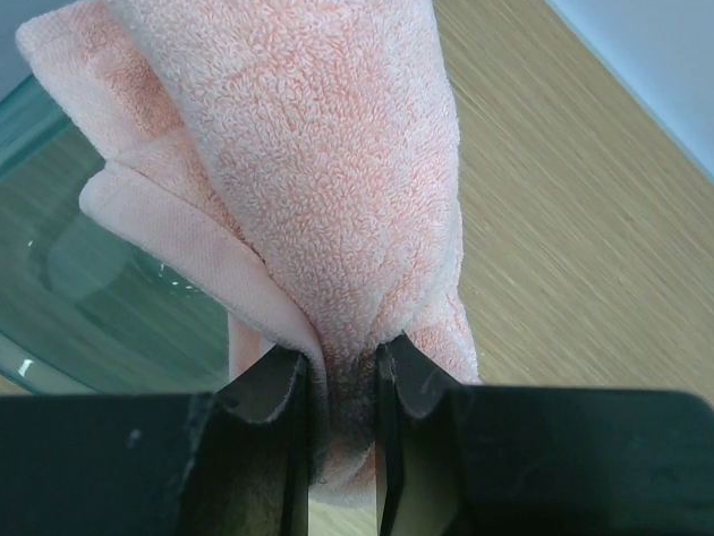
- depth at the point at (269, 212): 9.4 centimetres
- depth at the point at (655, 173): 58.0 centimetres
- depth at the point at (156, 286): 34.7 centimetres
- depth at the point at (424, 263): 10.5 centimetres
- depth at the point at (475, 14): 52.1 centimetres
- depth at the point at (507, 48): 52.9 centimetres
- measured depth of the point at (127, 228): 9.7 centimetres
